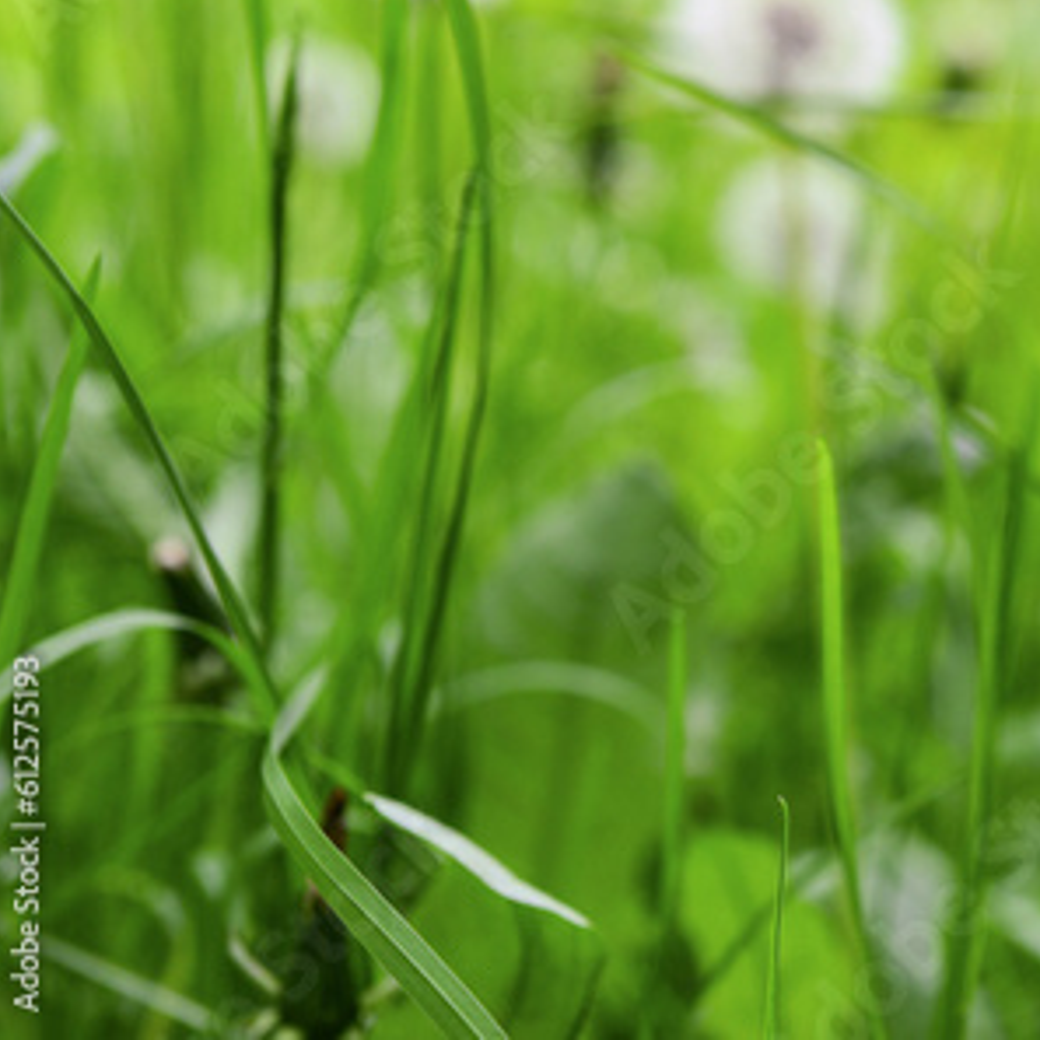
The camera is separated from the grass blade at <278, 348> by 311 millimetres.
